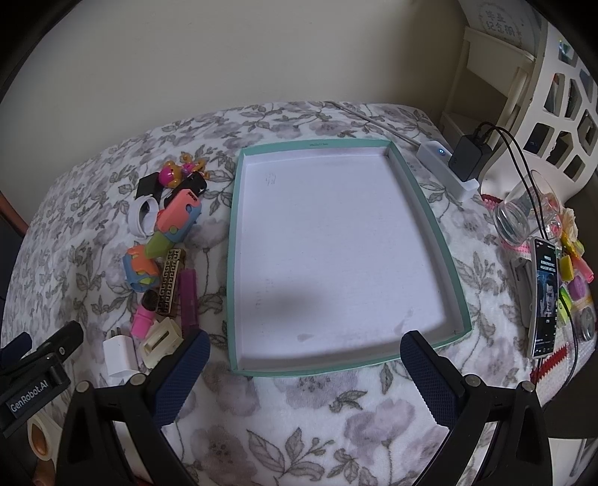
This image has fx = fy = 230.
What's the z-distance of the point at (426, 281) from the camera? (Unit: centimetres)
I'd say 23 centimetres.

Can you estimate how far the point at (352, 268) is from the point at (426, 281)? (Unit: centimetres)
approx 9 centimetres

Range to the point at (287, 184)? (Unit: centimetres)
It's about 30 centimetres away.

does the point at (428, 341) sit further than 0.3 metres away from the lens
No.

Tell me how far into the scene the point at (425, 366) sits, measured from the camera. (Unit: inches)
Around 3 inches.

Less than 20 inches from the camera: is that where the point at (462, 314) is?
Yes.

